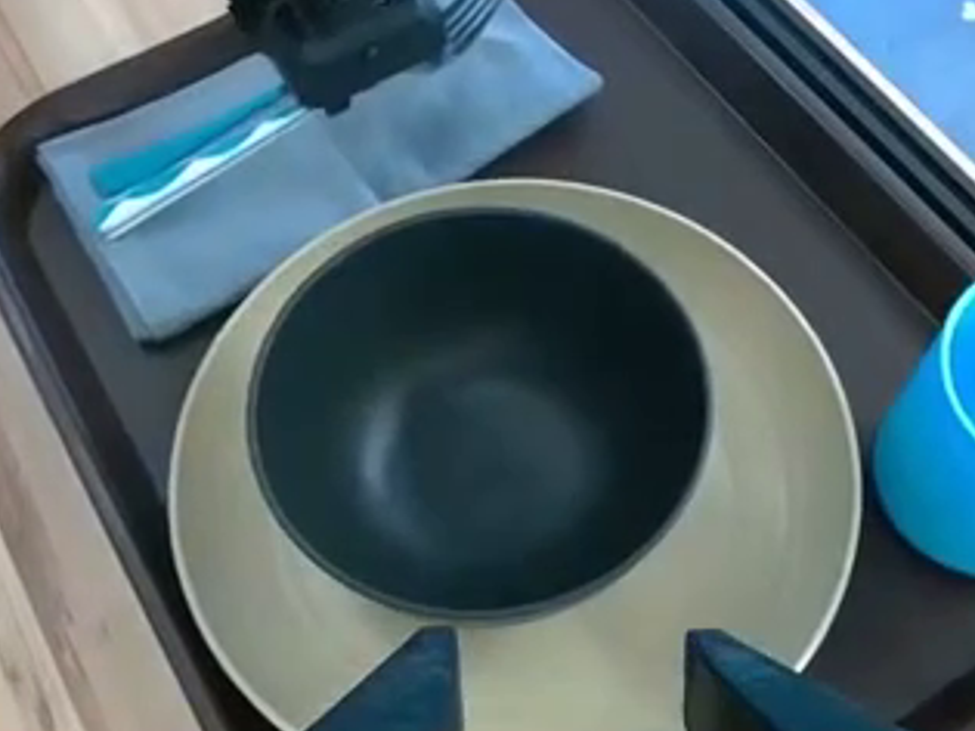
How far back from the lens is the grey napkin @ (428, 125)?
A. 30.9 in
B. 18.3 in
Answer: B
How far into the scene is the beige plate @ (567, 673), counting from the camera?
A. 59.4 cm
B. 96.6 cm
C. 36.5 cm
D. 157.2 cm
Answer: C
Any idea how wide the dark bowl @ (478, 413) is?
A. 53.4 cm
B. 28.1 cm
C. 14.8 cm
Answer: C
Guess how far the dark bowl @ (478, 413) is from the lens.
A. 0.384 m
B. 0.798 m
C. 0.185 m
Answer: A
